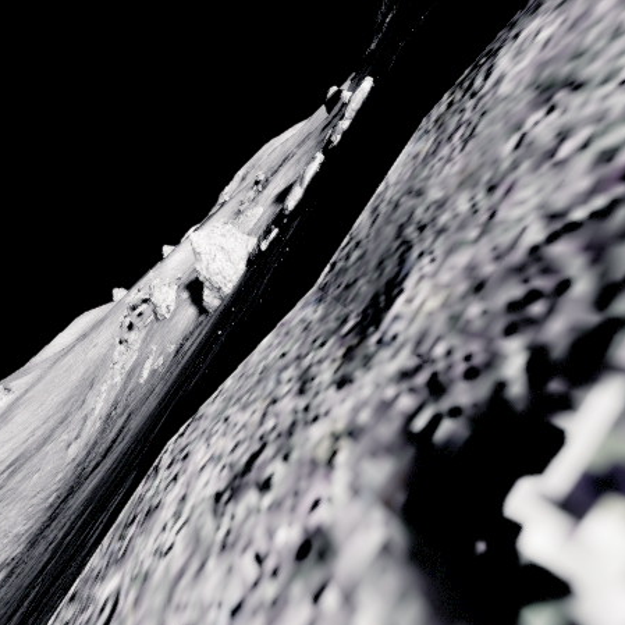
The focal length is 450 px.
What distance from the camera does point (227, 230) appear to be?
18.3 meters

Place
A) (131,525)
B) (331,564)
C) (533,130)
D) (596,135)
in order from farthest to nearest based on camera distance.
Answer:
1. (131,525)
2. (533,130)
3. (596,135)
4. (331,564)

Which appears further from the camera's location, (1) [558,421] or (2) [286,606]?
(2) [286,606]

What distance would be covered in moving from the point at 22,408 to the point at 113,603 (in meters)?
56.8

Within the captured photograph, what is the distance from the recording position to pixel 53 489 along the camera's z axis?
79.6 feet

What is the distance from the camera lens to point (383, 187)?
115 centimetres

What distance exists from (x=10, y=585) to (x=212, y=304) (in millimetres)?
13169

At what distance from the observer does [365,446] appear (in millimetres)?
573

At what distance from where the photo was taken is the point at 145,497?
3.46 feet

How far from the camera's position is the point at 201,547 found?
2.34 ft

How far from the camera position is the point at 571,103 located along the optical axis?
68cm

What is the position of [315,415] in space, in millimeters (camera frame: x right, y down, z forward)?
(1, 158, 705)

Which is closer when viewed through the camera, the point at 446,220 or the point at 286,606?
the point at 286,606

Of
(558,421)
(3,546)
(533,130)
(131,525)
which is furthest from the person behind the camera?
(3,546)

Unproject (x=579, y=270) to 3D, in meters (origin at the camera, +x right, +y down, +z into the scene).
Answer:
(0.27, -0.05, 0.49)

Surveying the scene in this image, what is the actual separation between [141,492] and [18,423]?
5299 centimetres

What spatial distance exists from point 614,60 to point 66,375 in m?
53.5

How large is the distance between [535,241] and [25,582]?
1886cm

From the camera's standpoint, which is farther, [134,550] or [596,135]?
[134,550]

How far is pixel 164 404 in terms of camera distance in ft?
37.7

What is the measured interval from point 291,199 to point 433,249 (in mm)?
11737

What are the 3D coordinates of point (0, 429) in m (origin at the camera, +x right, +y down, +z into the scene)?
(-33.93, 12.64, 46.19)

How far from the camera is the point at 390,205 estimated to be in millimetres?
1045
